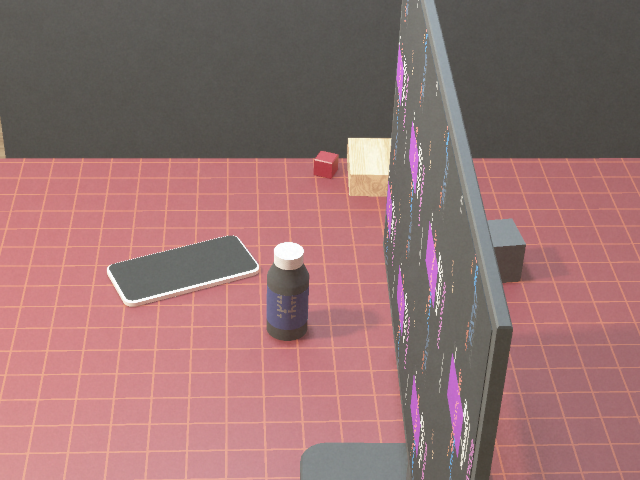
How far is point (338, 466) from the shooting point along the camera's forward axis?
1140 millimetres

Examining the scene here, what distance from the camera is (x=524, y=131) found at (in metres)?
1.948

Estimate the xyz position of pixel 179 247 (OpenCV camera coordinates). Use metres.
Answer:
(-0.160, 0.009, 1.416)

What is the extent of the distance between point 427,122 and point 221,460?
16.86 inches

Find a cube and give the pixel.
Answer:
(326,164)

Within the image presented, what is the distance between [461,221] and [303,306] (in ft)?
1.881

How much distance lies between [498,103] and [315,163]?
1.547 ft

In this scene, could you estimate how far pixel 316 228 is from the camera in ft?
4.825

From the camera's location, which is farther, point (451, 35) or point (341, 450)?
point (451, 35)

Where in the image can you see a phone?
(182, 270)

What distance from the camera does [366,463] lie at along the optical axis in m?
1.145

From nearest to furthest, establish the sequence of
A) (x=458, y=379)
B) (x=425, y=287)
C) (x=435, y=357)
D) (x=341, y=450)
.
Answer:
(x=458, y=379)
(x=435, y=357)
(x=425, y=287)
(x=341, y=450)

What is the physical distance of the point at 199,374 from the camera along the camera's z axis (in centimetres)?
125.2

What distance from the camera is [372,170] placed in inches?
59.90

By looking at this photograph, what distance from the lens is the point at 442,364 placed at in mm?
794

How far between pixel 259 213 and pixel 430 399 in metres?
0.674

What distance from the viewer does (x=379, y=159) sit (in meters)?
1.543

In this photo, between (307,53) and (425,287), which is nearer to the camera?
(425,287)

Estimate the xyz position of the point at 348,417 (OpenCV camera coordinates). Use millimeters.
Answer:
(28, 172, 1208)
